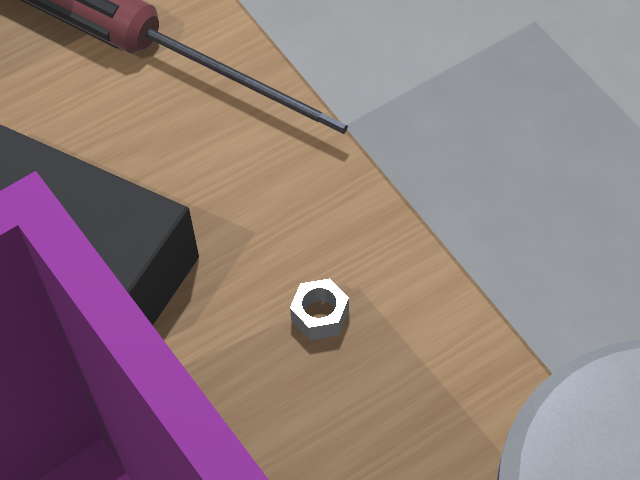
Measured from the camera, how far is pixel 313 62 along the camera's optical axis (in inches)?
59.73

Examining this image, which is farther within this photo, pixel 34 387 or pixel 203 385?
pixel 203 385

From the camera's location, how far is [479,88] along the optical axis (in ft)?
4.888

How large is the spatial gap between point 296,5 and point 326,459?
1.179 m

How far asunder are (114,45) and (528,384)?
0.192 meters

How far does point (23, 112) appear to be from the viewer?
502 mm

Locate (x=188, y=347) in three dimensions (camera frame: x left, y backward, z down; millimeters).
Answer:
(41, -449, 34)

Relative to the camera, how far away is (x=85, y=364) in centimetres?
36.5

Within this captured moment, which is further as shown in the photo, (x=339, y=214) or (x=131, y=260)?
(x=339, y=214)

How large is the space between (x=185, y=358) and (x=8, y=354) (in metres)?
0.089

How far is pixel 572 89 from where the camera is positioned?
1485mm

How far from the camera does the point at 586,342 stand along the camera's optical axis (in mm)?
1326

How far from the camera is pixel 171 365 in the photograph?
31.0cm

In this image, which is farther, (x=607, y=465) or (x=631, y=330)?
(x=631, y=330)

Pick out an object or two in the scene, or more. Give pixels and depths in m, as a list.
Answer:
- nut (314, 295): 0.452 m

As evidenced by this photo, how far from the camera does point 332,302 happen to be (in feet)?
1.486

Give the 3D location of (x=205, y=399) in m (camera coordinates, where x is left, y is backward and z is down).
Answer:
(0.024, -0.306, 0.034)

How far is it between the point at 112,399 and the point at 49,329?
0.029 m
